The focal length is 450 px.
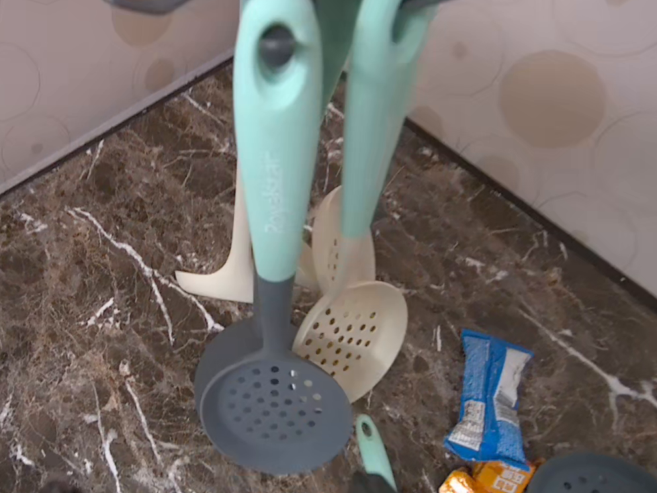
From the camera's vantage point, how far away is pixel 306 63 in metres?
0.098

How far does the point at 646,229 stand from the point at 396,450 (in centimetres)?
34.9

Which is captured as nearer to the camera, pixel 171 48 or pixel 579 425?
pixel 579 425

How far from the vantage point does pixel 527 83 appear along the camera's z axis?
1.854 ft

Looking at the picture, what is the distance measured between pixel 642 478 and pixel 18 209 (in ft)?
2.231

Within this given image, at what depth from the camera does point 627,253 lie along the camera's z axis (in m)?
0.591

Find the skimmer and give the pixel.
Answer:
[274,408]

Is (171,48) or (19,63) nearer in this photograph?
(19,63)

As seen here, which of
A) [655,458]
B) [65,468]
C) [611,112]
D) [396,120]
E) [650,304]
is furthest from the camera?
[650,304]

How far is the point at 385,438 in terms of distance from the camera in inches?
17.54

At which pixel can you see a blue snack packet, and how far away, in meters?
(489, 395), 0.454 meters

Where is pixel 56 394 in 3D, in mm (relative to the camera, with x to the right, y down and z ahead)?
(-281, 145, 408)

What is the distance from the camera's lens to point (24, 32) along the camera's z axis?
1.557 feet

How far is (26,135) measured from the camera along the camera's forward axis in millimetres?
554

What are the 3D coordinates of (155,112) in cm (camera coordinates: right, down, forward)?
(-25.7, -18.8, 61.9)

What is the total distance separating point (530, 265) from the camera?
22.28 inches

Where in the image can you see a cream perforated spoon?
[350, 339]

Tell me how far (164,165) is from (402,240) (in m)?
0.319

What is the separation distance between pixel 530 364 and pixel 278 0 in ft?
1.601

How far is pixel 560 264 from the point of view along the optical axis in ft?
1.873
